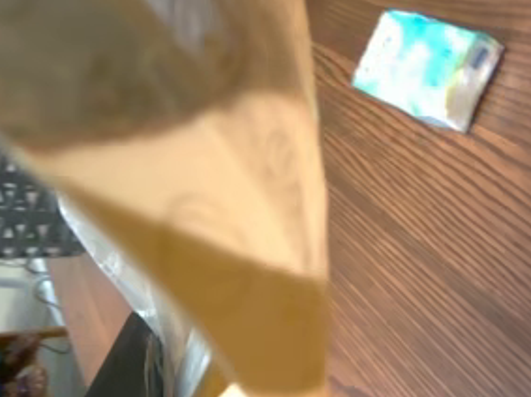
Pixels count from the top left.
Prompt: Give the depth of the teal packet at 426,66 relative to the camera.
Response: 337 mm.

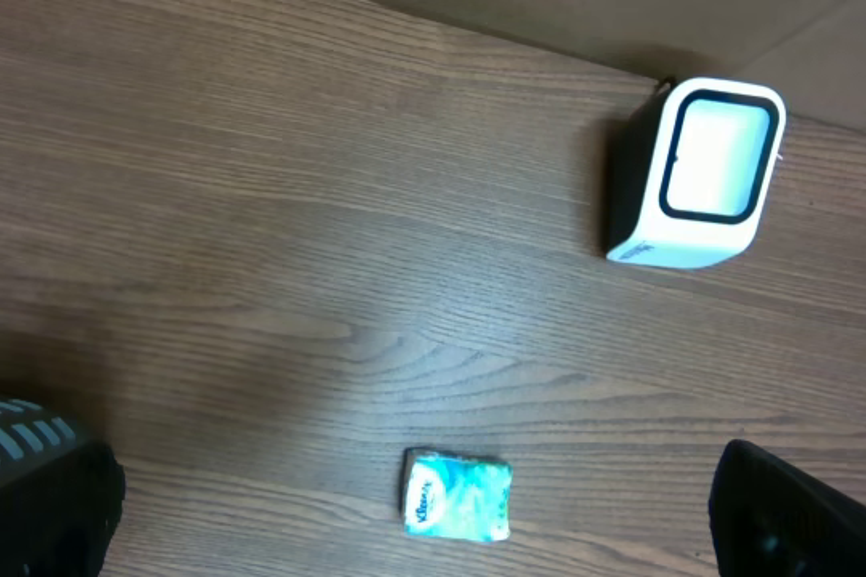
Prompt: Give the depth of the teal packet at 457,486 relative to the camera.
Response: 363 mm.

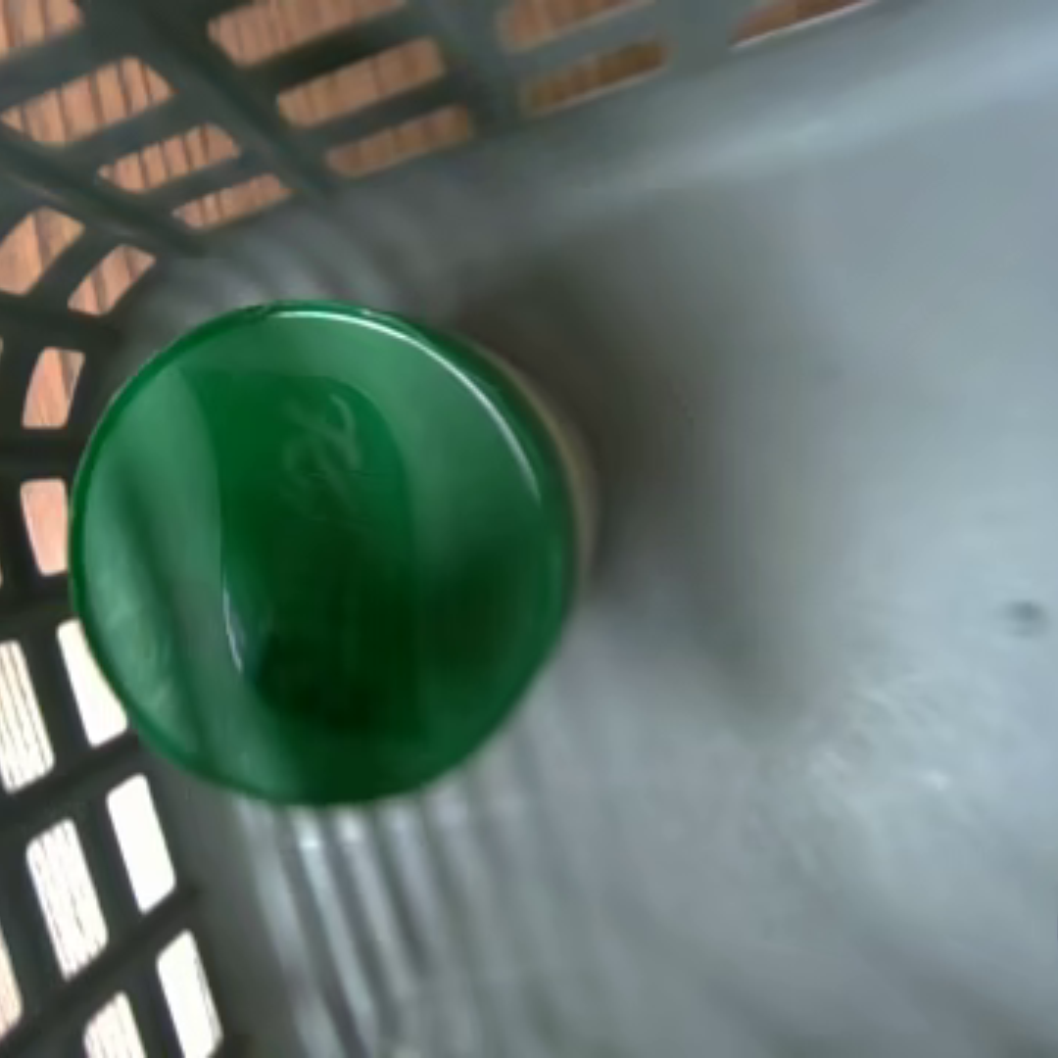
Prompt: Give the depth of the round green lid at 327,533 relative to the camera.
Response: 119 mm.

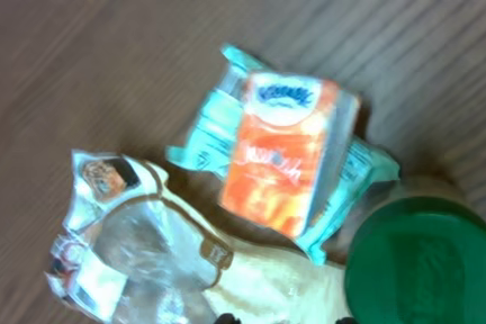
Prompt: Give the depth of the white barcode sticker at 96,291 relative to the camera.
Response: 221 mm.

